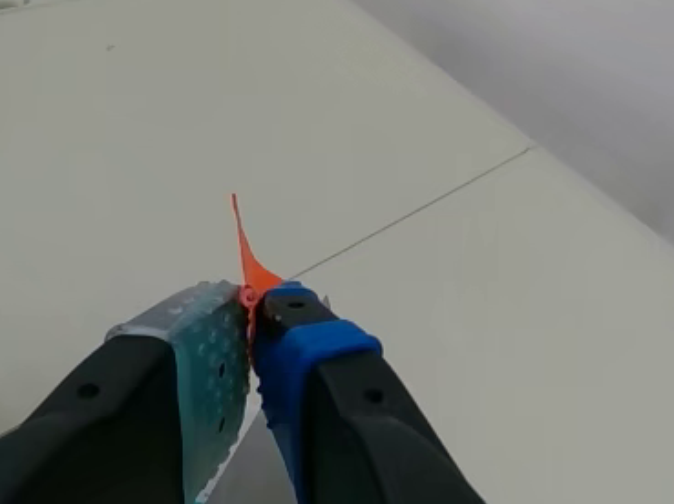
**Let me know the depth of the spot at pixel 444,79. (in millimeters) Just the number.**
527

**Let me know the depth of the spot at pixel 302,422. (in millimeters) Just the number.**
103

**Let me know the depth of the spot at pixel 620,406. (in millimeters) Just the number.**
363

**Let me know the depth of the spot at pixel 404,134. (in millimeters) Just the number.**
469

